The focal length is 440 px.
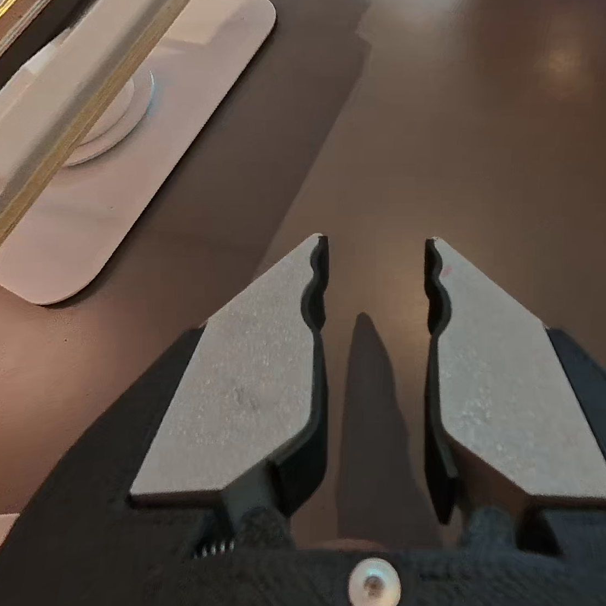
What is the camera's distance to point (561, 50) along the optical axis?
0.18 metres

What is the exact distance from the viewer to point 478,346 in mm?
85

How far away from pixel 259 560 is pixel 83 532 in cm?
2.6

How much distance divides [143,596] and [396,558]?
0.03 meters

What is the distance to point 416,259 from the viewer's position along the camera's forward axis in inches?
6.94

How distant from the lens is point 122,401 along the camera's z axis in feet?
0.28

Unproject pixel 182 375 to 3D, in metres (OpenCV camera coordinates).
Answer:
(-0.021, 0.013, 0.089)

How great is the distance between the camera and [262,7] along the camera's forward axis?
0.28 meters

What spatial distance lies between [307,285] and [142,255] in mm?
154

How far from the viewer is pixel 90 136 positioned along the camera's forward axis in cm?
27.7

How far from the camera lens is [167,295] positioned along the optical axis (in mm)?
222

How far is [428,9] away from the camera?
0.23 metres

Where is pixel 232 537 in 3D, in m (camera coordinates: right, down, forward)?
(-0.009, 0.035, 0.071)

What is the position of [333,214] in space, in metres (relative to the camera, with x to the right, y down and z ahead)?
(0.016, -0.042, 0.202)

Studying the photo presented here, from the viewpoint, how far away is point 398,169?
0.20m
